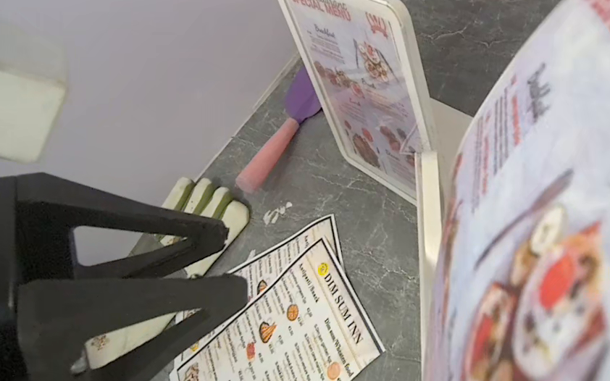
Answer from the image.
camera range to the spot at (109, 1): 0.62 m
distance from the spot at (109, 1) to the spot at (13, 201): 0.46 m
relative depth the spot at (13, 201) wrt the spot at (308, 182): -0.37 m
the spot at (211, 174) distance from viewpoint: 0.69 m
